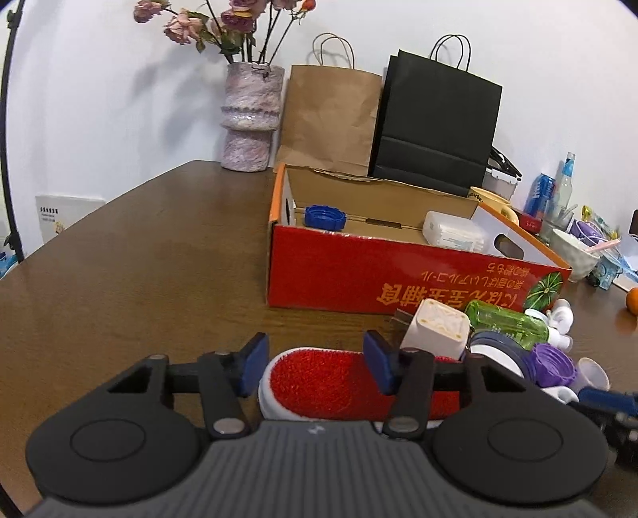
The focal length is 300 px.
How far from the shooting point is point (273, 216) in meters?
0.203

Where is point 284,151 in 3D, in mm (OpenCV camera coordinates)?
(-75, -256, 627)

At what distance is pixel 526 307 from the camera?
26.0 centimetres

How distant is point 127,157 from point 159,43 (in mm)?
340

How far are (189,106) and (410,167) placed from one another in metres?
0.559

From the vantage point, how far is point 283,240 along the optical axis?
0.646ft

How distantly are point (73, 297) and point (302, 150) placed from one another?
0.539m

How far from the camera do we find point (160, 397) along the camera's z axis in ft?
0.223

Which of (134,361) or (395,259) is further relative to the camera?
(395,259)

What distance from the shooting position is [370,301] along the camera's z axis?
0.759 feet

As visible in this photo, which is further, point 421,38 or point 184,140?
point 184,140

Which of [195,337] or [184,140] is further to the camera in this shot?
[184,140]

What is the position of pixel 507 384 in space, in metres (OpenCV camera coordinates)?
(0.059, 0.037, 0.074)

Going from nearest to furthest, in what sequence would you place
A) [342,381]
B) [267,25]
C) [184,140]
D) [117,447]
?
[117,447] → [342,381] → [267,25] → [184,140]

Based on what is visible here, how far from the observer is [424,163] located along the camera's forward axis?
0.571 m

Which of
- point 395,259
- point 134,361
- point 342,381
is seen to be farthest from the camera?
point 395,259

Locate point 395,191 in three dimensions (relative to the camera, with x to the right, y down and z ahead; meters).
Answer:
(0.112, -0.108, 0.416)

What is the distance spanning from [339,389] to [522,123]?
32.75 inches

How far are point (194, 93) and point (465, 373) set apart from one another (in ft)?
2.593

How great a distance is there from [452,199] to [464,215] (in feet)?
0.122

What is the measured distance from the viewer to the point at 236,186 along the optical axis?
1.629 ft

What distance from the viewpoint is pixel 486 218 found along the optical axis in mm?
408

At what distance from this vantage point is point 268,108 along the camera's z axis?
0.541 meters
